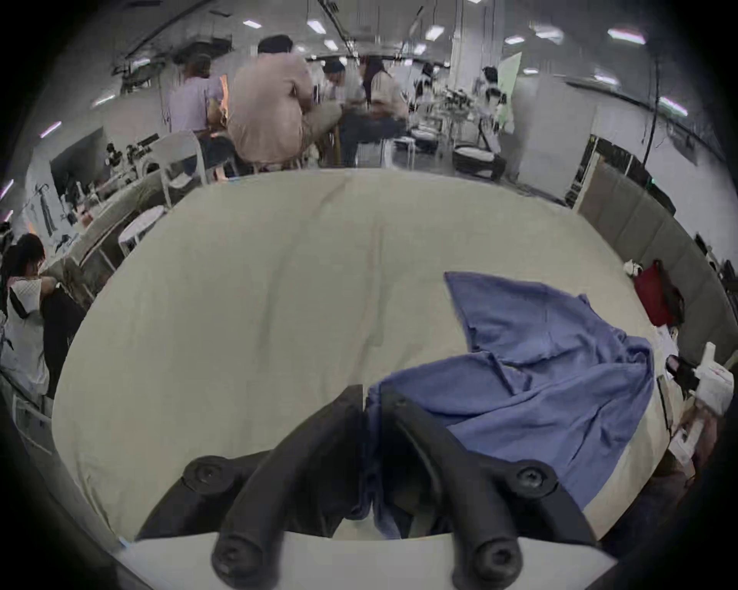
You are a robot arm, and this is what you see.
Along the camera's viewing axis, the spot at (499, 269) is 40 cm out.
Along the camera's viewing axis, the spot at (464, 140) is 261 cm out.
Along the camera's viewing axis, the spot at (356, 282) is 35 cm out.
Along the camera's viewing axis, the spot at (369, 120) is 135 cm out.
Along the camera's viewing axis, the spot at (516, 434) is 17 cm out.
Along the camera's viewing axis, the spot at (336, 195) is 58 cm out.
